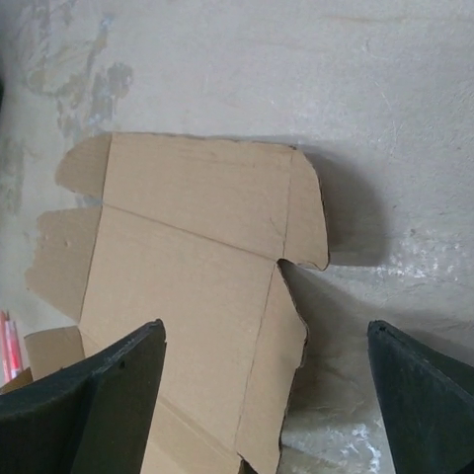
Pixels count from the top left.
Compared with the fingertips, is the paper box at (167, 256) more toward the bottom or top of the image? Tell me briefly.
The paper box at (167, 256) is nearer the top of the image than the fingertips.
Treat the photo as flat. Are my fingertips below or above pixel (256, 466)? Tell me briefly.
In the photo, the fingertips are above pixel (256, 466).
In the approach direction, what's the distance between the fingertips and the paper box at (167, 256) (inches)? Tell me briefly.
4.0 in along the approach axis.
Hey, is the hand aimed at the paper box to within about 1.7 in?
nope
